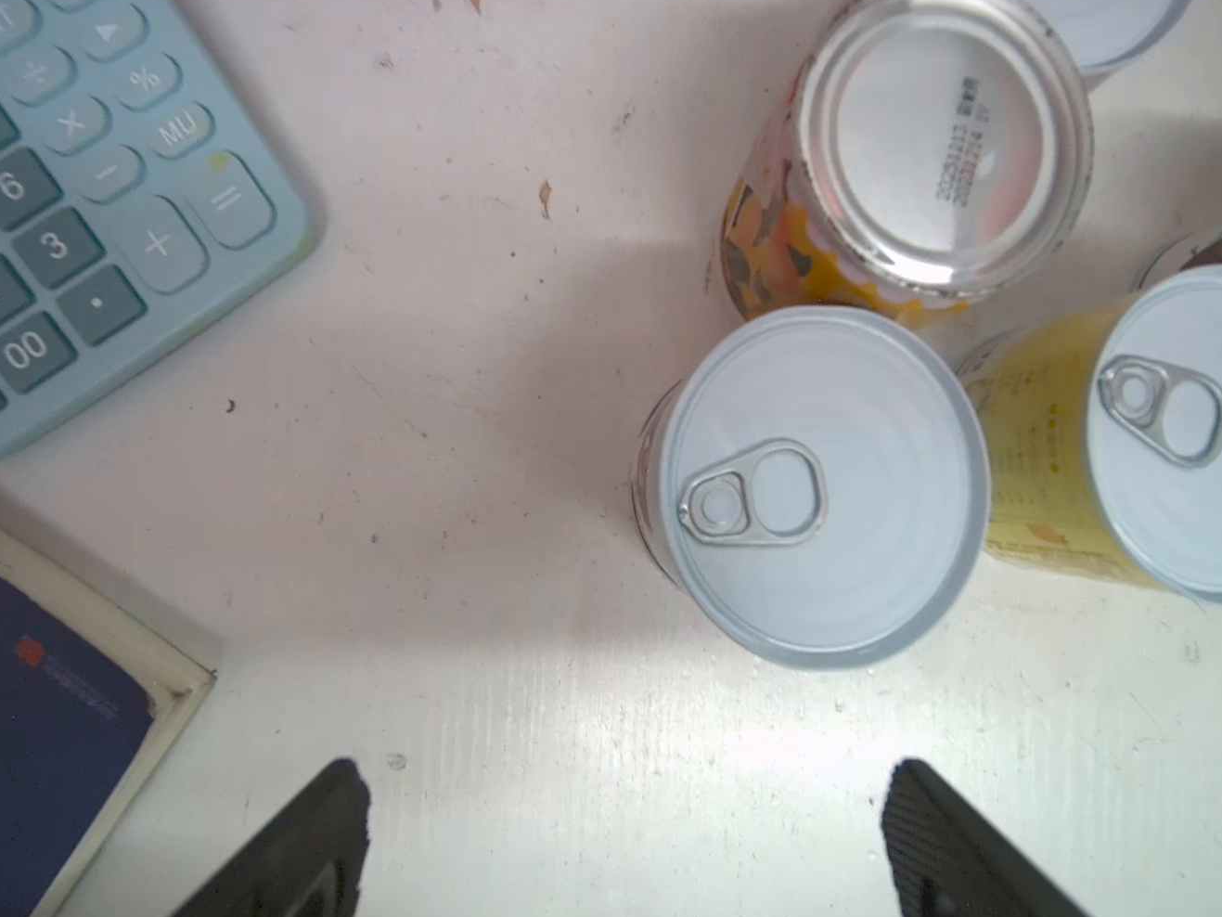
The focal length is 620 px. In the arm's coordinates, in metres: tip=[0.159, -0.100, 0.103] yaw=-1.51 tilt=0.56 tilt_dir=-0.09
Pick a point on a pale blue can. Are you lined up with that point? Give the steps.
Pale blue can: pixel (817, 485)
Spot straight below the gripper: (588, 653)
Gap right in the picture ≈ 0.044 m
Gap up in the picture ≈ 0.046 m
Picture right, in the arm's axes = (cos(yaw), sin(yaw)) = (cos(-1.51), sin(-1.51)) = (0.061, -0.998)
Picture up, in the arm's axes = (-sin(yaw), cos(yaw)) = (0.998, 0.061)
Move = gap right × picture right + gap up × picture up = 0.044 × (0.061, -0.998) + 0.046 × (0.998, 0.061) = (0.049, -0.041) m
Goal = tip + move = (0.159, -0.100) + (0.049, -0.041) = (0.208, -0.141) m
Distance to move = √(0.049² + (-0.041)²) = 0.064 m
Lined up (within 0.02 m)? 0.064 ≥ 0.02, so no
